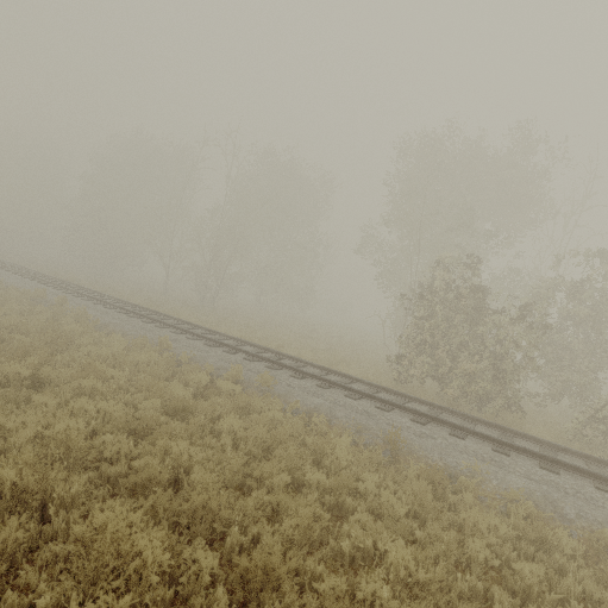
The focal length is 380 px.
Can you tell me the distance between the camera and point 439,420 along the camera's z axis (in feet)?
32.8

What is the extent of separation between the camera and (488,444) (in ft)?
30.6

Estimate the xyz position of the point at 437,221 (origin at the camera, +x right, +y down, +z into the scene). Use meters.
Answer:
(8.91, -5.45, 25.43)

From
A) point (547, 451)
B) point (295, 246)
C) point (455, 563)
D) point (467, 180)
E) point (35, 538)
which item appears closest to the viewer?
point (35, 538)

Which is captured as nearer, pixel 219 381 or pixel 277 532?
pixel 277 532

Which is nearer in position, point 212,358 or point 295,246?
point 212,358

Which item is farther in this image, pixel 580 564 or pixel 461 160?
pixel 461 160

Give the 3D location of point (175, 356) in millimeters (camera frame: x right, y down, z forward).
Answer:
(-3995, 1644, 11870)

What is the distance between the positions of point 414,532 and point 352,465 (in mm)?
1982

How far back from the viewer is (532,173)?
2465 centimetres

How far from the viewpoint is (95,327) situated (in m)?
15.0

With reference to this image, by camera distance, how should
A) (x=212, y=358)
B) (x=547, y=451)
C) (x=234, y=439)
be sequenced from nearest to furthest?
(x=234, y=439) → (x=547, y=451) → (x=212, y=358)

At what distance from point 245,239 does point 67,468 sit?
33.5 metres

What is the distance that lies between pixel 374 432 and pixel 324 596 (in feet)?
16.8

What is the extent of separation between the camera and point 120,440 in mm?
6480

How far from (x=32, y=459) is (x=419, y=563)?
5.11 metres

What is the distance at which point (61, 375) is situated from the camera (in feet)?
29.8

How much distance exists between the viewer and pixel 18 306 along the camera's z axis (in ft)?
49.1

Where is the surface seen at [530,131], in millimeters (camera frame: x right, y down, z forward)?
(13987, -10637, 23578)
